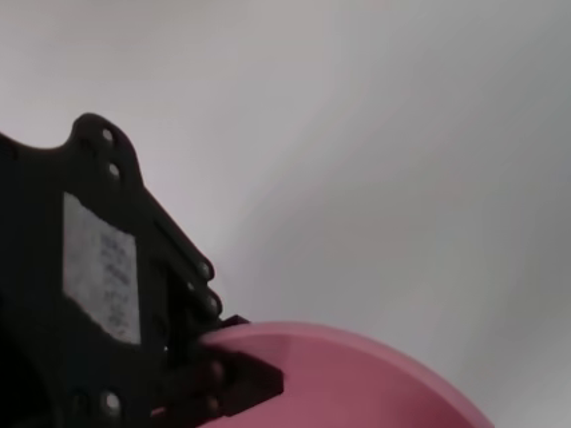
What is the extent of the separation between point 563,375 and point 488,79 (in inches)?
4.73

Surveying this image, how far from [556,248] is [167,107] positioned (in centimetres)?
17.2

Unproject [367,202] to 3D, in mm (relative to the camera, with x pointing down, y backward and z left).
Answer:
(-5, -341, -34)

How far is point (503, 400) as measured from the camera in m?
0.326

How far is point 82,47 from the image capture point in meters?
0.370

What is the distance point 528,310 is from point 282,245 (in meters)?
0.103

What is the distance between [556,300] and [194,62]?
17.9 cm

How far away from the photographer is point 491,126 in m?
0.331

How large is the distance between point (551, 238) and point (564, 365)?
50mm

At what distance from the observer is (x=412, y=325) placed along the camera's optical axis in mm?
335

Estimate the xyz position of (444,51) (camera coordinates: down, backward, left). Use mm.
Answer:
(-66, -337, -64)

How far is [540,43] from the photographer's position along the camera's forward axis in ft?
1.079

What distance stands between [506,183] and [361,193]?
0.058 meters

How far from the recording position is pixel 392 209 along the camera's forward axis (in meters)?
0.339

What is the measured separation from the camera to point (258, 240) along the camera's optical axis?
1.149ft

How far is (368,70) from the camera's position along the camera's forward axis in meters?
0.343

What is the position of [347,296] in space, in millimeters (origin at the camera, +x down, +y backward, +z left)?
(34, -341, -25)

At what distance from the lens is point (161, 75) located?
0.362m
